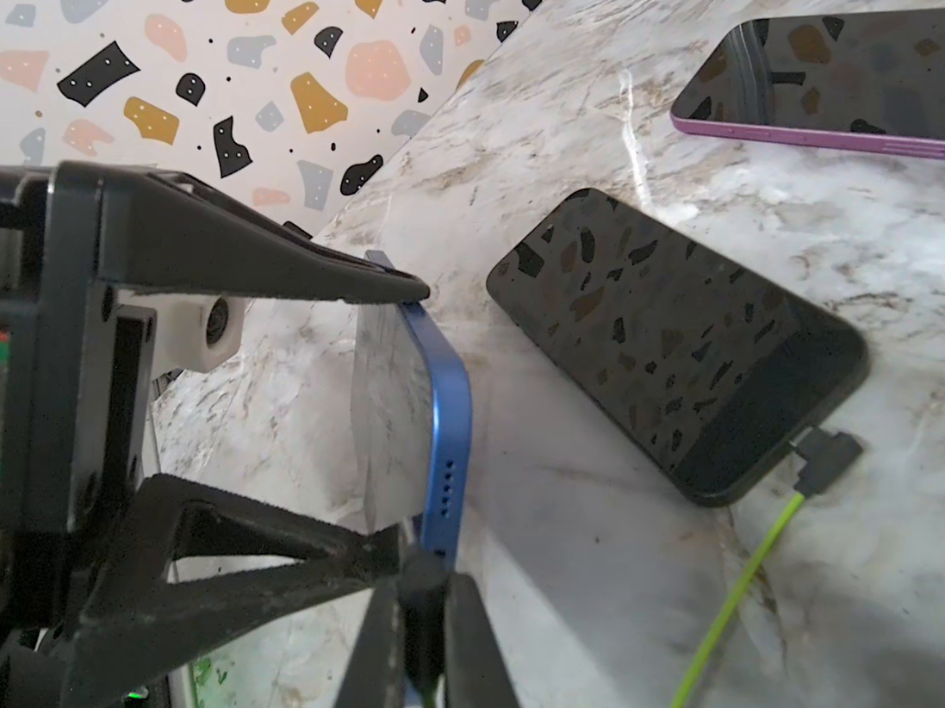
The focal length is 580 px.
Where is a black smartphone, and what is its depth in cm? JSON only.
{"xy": [710, 361], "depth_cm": 19.7}
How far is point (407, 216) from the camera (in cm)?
38.9
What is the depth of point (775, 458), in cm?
17.1
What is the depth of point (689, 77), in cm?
31.2
